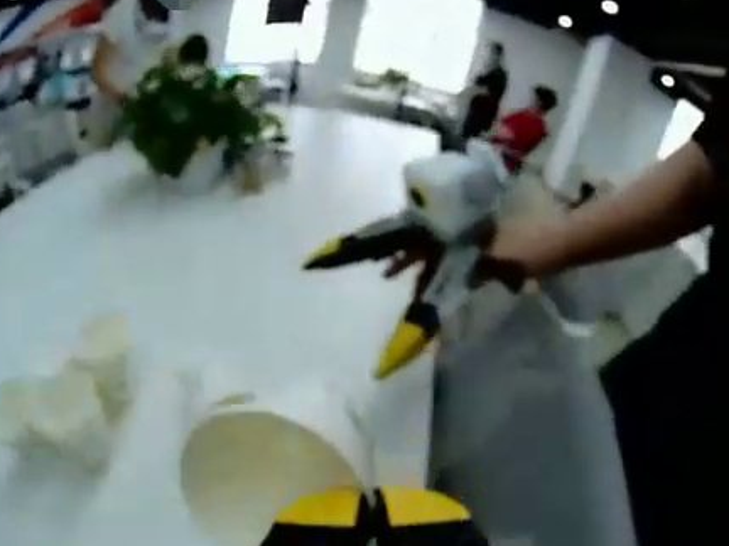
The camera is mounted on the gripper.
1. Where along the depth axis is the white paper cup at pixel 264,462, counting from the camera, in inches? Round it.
~4 inches
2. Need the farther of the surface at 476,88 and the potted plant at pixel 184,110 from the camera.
the surface at 476,88
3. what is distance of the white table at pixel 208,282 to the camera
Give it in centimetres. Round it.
~51 centimetres
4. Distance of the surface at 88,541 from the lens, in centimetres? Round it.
~18 centimetres
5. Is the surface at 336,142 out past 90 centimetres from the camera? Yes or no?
yes
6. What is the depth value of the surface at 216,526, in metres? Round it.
~0.09 metres
